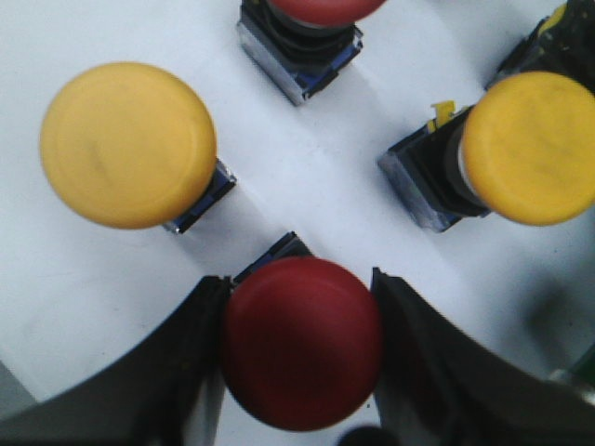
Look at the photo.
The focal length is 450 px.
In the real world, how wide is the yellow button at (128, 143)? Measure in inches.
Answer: ~1.5 inches
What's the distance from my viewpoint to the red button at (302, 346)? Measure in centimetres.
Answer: ~10.1 centimetres
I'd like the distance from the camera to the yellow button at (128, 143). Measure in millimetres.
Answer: ~101 millimetres
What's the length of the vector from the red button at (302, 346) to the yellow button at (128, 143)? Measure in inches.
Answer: ~2.3 inches
